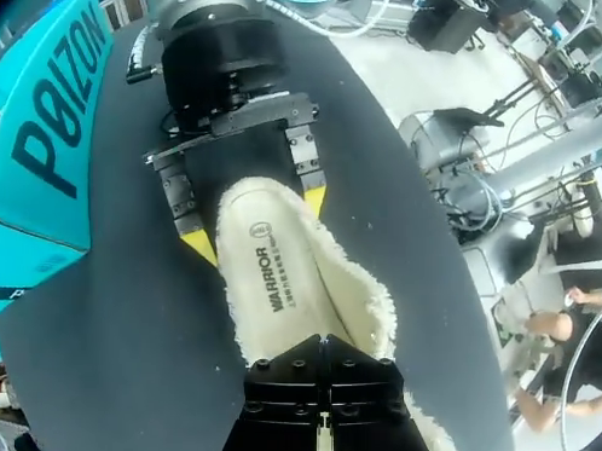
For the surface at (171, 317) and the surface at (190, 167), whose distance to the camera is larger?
The surface at (190, 167).

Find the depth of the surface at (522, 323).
Approx. 110.1 centimetres.

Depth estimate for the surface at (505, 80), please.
Approx. 177.8 centimetres.

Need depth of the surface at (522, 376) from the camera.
Approx. 100.2 centimetres.

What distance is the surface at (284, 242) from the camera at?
Approx. 19.6 centimetres.

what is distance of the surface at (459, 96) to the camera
Approx. 146.0 centimetres.

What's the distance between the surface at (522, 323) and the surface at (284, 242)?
Approx. 181.4 centimetres.

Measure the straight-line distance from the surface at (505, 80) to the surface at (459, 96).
Approx. 127.4 centimetres.

